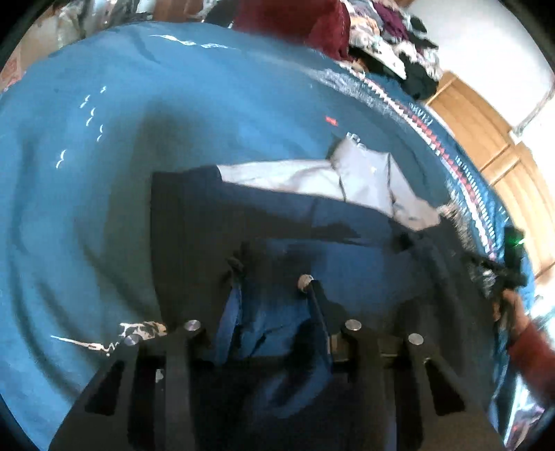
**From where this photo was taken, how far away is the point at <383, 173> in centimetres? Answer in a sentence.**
It's roughly 30.2 centimeters from the lens.

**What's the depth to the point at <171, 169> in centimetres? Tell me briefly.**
Looks like 17.3 centimeters.

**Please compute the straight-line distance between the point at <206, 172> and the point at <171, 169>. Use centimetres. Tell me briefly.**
About 3.4 centimeters apart.

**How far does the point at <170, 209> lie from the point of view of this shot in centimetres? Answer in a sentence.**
It's roughly 15.9 centimeters from the lens.

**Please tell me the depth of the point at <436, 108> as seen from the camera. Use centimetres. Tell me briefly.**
85.7 centimeters, roughly.

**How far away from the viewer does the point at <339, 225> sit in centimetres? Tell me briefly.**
Roughly 20.7 centimeters from the viewpoint.

